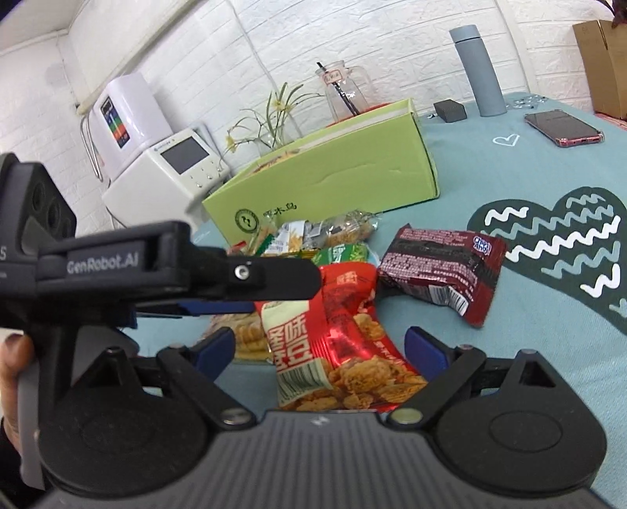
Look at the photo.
which is deeper the dark chocolate packet near (443, 270) or the white appliance near (157, 172)
white appliance
Need the closer of the spot at (303, 303) and the spot at (225, 467) to the camera.
spot at (225, 467)
Does the spot at (364, 214) or the grey bottle near (476, 71) sit farther from the camera?
grey bottle near (476, 71)
What's the distance to the spot at (194, 358) from the camera position? (Unit: millimeters)
91
how far between the spot at (364, 214) and the grey bottle near (476, 71)
(Unit: millimeters)
422
Please tell me whether the spot at (205, 426) or the spot at (171, 206) is farther from the camera.
spot at (171, 206)
Straight-line distance, the white appliance near (157, 172) to the spot at (459, 338)? (Unit: millimeters)
859
If I drew a straight line from the dark chocolate packet near (443, 270) to the spot at (205, 426), how long would it be? (Unit: millimeters)
144
